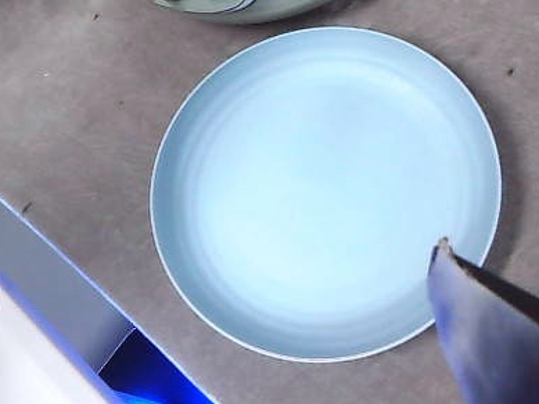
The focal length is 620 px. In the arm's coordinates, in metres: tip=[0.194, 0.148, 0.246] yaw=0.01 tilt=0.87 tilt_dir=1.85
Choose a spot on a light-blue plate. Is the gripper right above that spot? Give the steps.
Light-blue plate: at (317, 163)
Spot straight below the gripper: (337, 378)
Offset right in the image: about -0.001 m
Offset up in the image: about 0.123 m
Image right, in the arm's axes = (cos(yaw), sin(yaw)) = (cos(0.01), sin(0.01)) = (1.000, 0.010)
Image up, in the arm's axes = (-sin(yaw), cos(yaw)) = (-0.010, 1.000)
Move = offset right * image right + offset up * image up = -0.001 * (1.000, 0.010) + 0.123 * (-0.010, 1.000) = (-0.002, 0.123) m
Goal = tip + move = (0.194, 0.148) + (-0.002, 0.123) = (0.192, 0.271) m
Distance to move = sqrt((-0.002)^2 + 0.123^2) = 0.123 m
Lined up (within 0.02 m)? 0.123 >= 0.02, so no
